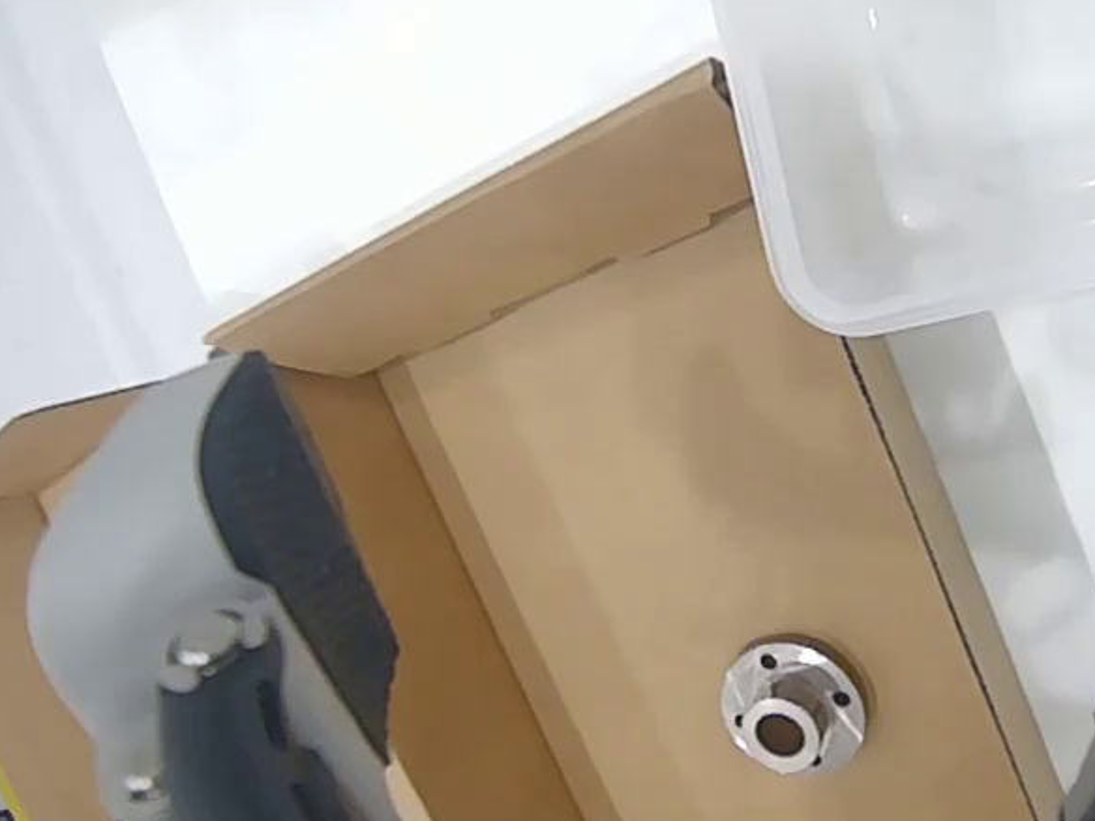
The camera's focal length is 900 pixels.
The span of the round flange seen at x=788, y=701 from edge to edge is 5.4cm.
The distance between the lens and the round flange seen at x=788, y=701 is 31.2cm.
